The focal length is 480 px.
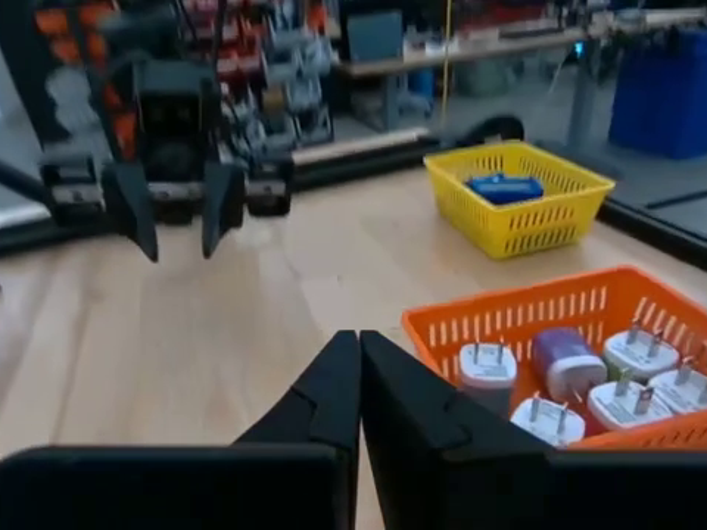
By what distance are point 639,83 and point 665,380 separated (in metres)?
2.992

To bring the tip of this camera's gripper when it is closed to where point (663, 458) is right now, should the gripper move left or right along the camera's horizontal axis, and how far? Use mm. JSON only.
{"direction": "right", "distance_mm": 23}

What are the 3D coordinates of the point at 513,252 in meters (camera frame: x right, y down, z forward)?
(0.138, -0.011, 0.435)

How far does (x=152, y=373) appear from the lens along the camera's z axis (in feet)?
1.111

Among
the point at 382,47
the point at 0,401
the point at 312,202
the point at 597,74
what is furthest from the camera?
the point at 597,74

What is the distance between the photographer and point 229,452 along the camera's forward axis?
3.4 cm

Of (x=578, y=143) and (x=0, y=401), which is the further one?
(x=578, y=143)

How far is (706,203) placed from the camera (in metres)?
2.222

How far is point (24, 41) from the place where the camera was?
3.009 m

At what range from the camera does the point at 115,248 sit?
1.720 ft

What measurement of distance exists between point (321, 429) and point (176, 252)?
18.91 inches

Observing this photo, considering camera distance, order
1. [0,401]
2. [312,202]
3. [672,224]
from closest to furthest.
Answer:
[0,401] → [672,224] → [312,202]

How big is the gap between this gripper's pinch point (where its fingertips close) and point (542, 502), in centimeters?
7.3

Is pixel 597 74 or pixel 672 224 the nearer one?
pixel 672 224

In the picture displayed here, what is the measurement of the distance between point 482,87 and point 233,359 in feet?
12.288

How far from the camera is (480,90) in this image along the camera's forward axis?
12.035 ft

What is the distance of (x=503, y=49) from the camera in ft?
7.074

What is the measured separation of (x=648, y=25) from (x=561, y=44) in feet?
1.412

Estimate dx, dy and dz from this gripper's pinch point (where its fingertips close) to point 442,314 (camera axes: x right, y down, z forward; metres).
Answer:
(0.053, 0.011, 0.184)

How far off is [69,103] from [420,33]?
1723 mm

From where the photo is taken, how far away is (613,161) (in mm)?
2778

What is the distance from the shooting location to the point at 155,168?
0.347 m

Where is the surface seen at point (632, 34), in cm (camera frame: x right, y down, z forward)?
(126.7, -105.4, 230.8)

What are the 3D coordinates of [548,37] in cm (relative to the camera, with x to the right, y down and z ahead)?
(86.4, -101.7, 222.3)

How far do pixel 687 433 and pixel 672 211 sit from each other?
235.4 cm

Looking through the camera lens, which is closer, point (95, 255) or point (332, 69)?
point (95, 255)

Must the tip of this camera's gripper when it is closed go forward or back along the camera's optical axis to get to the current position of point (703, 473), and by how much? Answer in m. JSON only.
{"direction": "back", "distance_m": 0.072}
